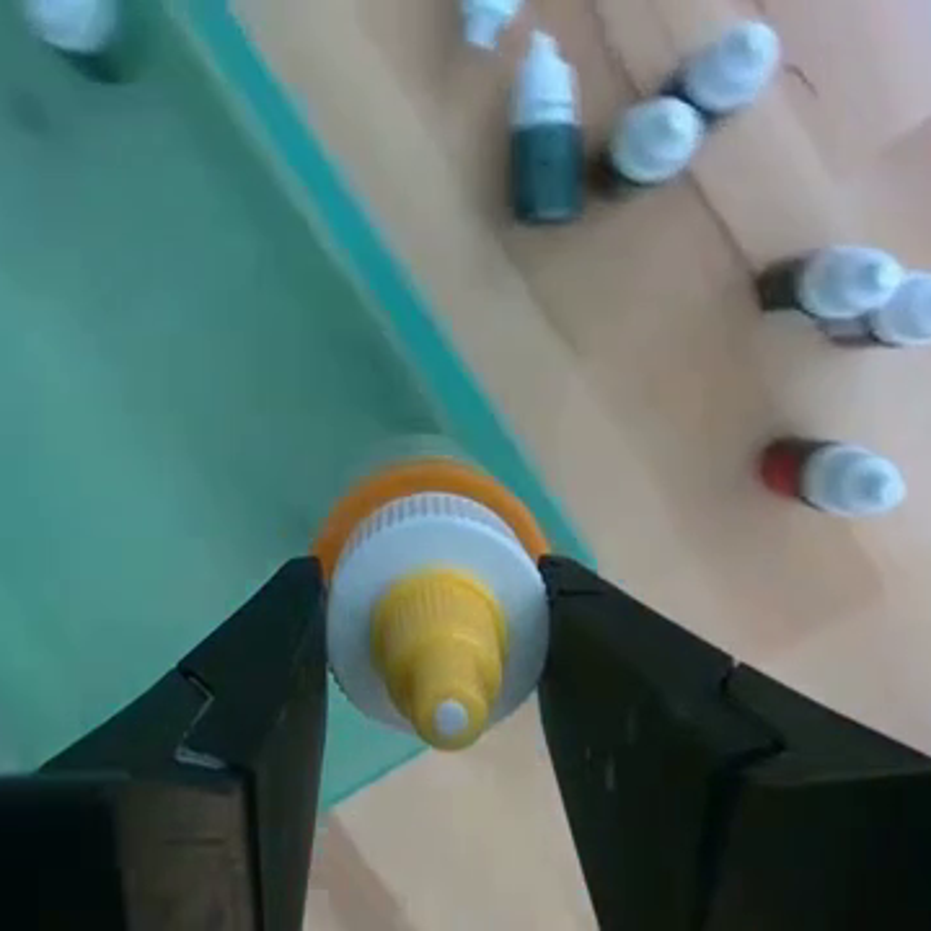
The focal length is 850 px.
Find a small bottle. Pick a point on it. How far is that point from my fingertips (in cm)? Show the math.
Where the fingertips would meet: at (446, 604), depth ≈ 10.9 cm
Small bottle: at (544, 146), depth ≈ 21.8 cm
Forward = object depth - fingertip depth = 21.8 - 10.9 = 10.9 cm
Right of the fingertips ≈ 3.6 cm
Down from the fingertips ≈ -10.0 cm
Distance = √(forward² + right² + down²) = √(10.9² + 3.6² + (-10.0)²) = 15.2 cm
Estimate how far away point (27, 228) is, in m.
0.241
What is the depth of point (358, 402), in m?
0.244
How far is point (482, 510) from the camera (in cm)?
10.8
